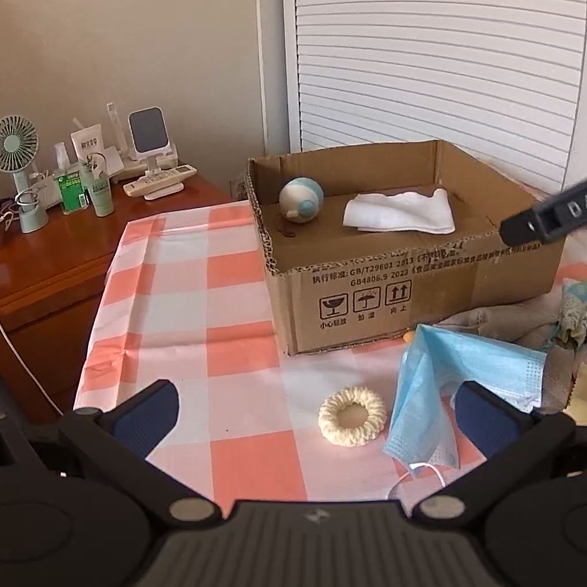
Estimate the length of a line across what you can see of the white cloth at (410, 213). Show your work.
True size ≈ 11.1 cm
Edges: (344, 219), (450, 210)
Apparent size = √((450 - 344)² + (219 - 210)²) = 106 px
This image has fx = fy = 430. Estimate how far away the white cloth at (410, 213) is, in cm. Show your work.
Depth = focal length × true size / apparent size = 430 × 11.1 / 106 = 45.0 cm
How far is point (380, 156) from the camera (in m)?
0.494
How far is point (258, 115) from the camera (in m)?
1.023
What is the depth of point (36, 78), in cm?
65.7
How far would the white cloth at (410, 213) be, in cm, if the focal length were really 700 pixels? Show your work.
Depth = focal length × true size / apparent size = 700 × 11.1 / 106 = 73.3 cm
